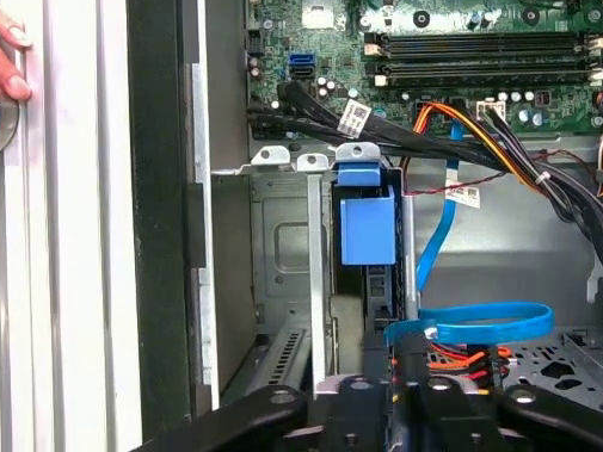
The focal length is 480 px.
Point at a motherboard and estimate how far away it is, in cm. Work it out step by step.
Pixel: (386, 5)
Edges: (248, 7), (602, 7)
Size in the image = 602 - 248 = 354 px
Actual size ≈ 24.4 cm
Distance = focal length * actual size / size in the image = 480 * 24.4 / 354 = 33.1 cm
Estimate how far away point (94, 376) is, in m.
0.350
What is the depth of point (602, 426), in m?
0.094
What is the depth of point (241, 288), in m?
0.302
